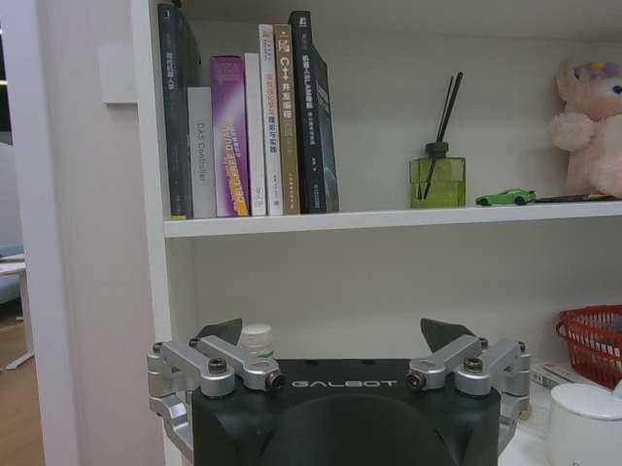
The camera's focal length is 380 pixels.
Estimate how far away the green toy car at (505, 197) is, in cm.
48.3
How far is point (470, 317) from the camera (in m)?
0.766
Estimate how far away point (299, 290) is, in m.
0.697
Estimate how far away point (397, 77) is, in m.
0.698
